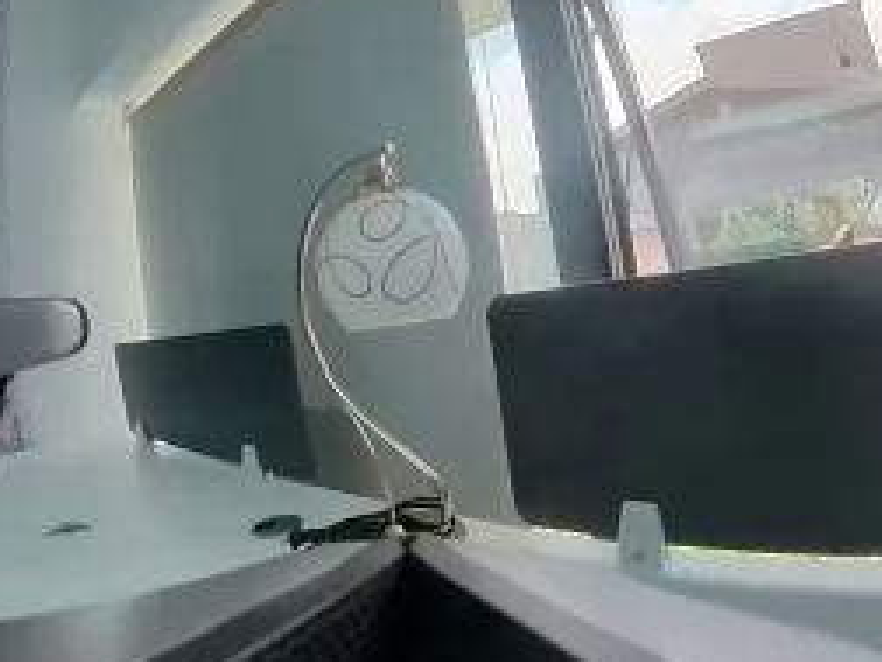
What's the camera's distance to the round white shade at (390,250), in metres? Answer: Looks like 0.405 m.
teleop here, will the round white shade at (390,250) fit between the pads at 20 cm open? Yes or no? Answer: Yes.
